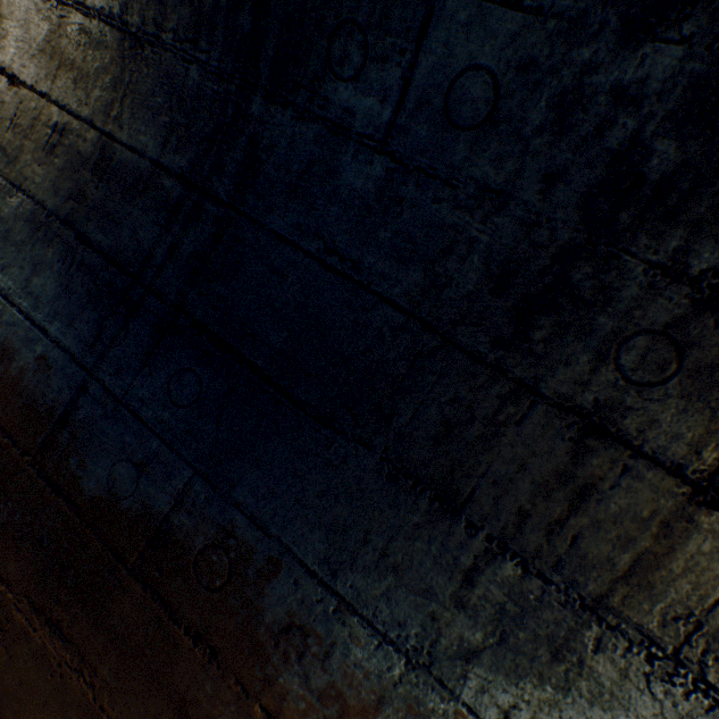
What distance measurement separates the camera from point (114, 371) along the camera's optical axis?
44.1 inches

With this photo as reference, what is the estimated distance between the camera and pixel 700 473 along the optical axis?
0.72m

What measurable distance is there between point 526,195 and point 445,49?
355 mm

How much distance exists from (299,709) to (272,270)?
110cm

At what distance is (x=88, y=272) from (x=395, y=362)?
1068 mm

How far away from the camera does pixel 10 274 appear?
4.20ft

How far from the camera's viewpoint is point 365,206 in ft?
3.08

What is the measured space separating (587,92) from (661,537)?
2.91ft

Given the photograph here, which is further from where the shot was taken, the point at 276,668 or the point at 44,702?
the point at 44,702

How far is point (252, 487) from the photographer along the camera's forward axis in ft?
3.16

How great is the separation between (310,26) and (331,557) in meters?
1.31

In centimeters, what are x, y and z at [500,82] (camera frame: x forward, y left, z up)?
(75, -29, 57)

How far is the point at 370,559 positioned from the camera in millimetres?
870

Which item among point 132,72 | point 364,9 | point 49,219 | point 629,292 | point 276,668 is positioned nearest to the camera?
point 629,292

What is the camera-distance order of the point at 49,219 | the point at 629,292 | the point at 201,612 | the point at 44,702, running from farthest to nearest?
the point at 49,219
the point at 44,702
the point at 201,612
the point at 629,292

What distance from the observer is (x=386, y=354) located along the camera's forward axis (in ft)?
3.01

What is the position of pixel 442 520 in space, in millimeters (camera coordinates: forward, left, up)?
(845, -192, -375)

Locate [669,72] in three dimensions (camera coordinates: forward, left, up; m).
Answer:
(0.62, -0.53, 0.49)

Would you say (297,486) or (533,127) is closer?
(533,127)

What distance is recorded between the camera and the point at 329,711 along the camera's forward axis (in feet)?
2.78

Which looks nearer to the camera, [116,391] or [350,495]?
[350,495]

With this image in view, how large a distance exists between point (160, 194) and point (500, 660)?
1543mm

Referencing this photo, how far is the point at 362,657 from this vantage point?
33.3 inches
